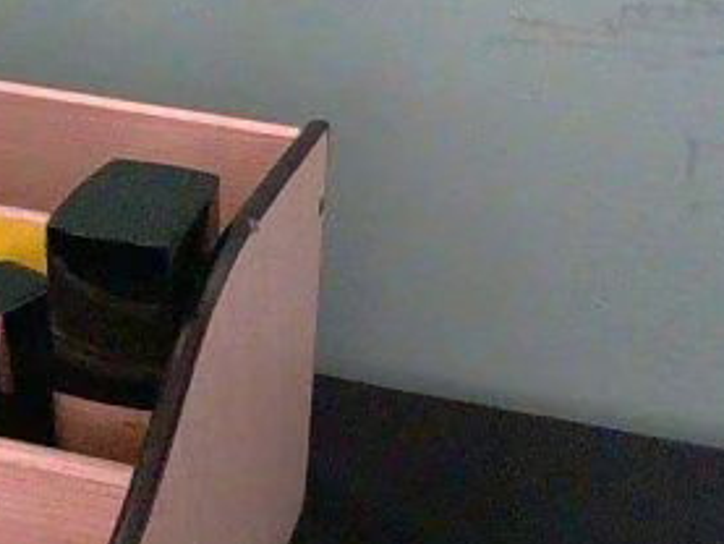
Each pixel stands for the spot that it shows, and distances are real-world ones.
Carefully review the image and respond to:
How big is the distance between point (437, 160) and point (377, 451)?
110 millimetres

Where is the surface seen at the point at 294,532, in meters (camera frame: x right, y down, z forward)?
(-0.022, 0.086, 0.338)

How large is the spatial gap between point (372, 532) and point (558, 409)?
4.56 inches

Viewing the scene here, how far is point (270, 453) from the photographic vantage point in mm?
287

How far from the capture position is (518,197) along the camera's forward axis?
383 millimetres

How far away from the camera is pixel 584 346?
406mm

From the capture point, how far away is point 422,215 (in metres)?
0.394

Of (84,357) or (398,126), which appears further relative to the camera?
(398,126)

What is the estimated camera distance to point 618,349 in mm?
403

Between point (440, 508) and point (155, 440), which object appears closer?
point (155, 440)

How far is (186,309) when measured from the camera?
0.216 metres

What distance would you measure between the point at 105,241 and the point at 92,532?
0.059m

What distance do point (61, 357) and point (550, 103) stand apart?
0.211m

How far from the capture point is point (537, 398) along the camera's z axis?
421 mm

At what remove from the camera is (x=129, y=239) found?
200mm

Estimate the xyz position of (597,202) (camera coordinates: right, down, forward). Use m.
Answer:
(0.086, -0.025, 0.377)

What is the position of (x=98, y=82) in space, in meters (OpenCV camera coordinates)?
(-0.101, -0.072, 0.397)

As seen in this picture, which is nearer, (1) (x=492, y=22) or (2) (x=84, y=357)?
(2) (x=84, y=357)

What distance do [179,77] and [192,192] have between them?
0.181 meters

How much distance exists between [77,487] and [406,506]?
172mm

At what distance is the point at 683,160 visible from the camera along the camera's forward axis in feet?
1.194
